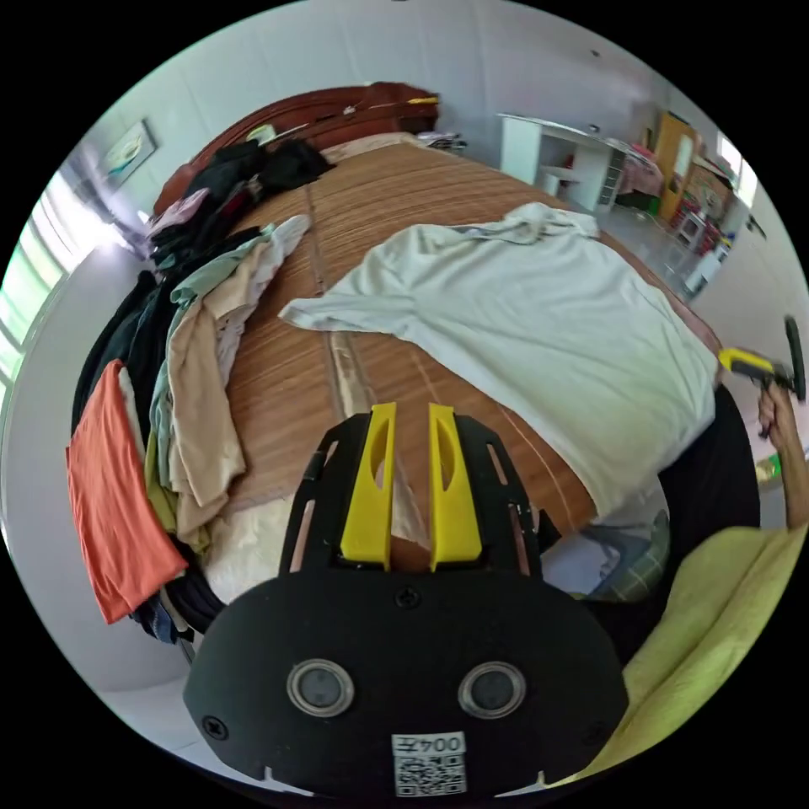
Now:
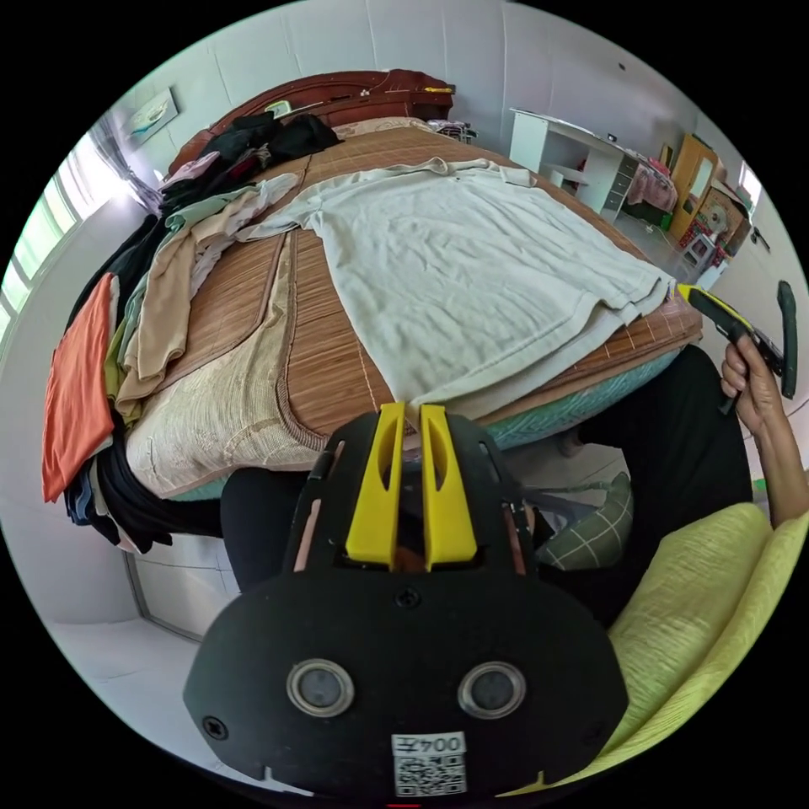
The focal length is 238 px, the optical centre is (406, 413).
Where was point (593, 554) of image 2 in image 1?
[646, 588]
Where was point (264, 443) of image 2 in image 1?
hidden
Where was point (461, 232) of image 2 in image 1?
[529, 308]
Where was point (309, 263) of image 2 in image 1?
[377, 356]
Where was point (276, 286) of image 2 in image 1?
[346, 388]
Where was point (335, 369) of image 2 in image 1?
hidden
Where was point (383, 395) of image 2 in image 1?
hidden
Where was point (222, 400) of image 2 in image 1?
hidden
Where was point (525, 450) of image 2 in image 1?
hidden
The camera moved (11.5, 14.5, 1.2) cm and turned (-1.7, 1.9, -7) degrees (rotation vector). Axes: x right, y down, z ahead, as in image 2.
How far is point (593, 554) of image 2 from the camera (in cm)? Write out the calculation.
In image 1: (646, 588)
Lens distortion: too large to triangulate
Depth ≈ 19.7 cm
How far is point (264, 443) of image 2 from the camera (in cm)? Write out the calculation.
In image 1: hidden, so can't triangulate
Depth ≈ 19.6 cm
